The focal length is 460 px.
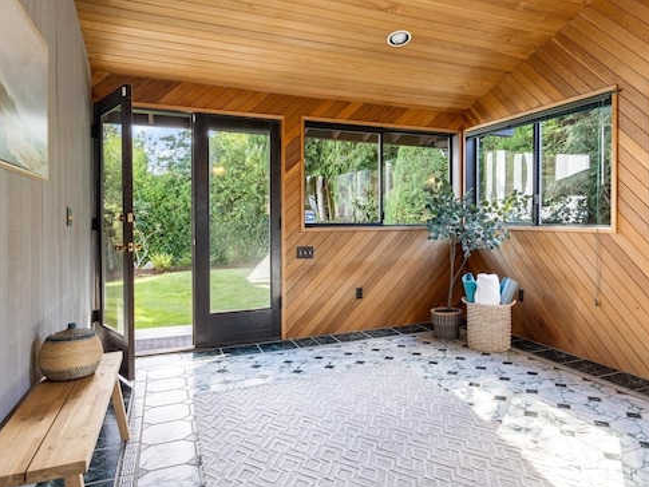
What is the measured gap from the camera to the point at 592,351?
350 centimetres

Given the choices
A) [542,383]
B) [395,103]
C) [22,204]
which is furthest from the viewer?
[395,103]

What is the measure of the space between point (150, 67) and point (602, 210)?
148 inches

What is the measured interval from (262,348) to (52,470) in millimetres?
2843

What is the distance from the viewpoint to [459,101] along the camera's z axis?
15.5 feet

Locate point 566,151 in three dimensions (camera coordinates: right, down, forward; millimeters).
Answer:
(2083, -789, 3795)

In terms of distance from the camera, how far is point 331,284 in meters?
4.57

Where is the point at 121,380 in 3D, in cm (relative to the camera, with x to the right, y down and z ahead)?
(-141, 96, 336)

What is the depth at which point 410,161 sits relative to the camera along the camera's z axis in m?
4.92

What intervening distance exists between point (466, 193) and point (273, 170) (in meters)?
1.98

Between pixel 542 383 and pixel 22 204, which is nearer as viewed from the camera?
pixel 22 204

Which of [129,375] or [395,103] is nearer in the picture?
[129,375]

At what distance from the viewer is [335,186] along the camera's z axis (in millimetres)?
4637

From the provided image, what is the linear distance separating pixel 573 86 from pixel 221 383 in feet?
11.7

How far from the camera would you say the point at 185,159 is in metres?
5.33

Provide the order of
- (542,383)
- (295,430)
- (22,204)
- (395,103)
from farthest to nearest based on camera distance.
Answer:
(395,103) → (542,383) → (295,430) → (22,204)

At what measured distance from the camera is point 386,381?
10.5 feet

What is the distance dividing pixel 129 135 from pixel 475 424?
2.92 metres

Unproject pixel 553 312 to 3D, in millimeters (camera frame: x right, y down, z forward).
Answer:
(2000, 602, 3871)

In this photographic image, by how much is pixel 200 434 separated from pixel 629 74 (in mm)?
3669

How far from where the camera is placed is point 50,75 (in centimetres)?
236

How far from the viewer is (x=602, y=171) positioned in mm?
3420

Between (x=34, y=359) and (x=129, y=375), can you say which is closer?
(x=34, y=359)
